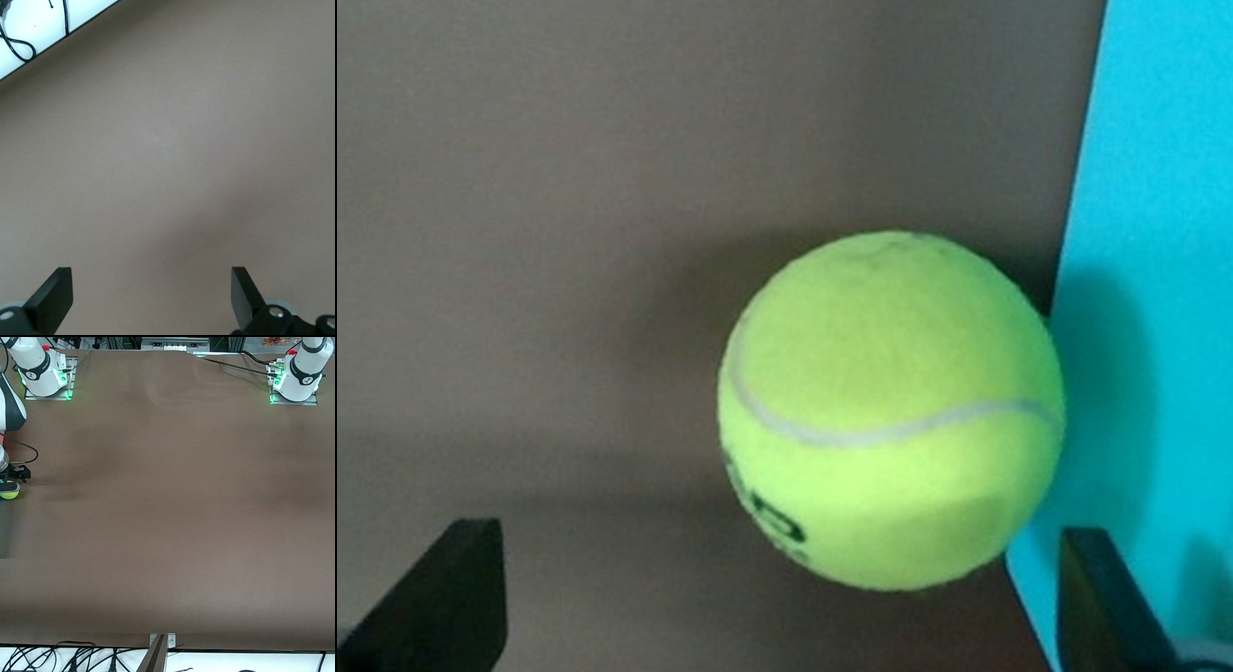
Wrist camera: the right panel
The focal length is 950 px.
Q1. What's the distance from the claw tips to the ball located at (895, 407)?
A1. The gap is 3 cm.

